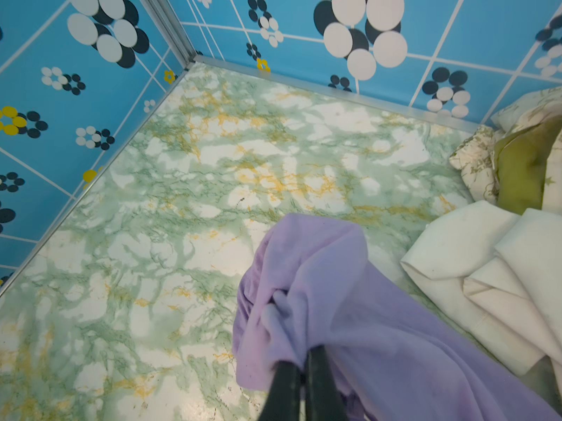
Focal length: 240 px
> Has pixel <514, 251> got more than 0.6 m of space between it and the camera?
no
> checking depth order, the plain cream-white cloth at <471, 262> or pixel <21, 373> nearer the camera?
the plain cream-white cloth at <471, 262>
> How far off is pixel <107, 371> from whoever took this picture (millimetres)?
360 mm
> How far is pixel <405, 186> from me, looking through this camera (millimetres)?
349 mm
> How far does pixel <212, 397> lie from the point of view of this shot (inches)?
12.3 in
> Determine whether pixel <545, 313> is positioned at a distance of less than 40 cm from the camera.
yes
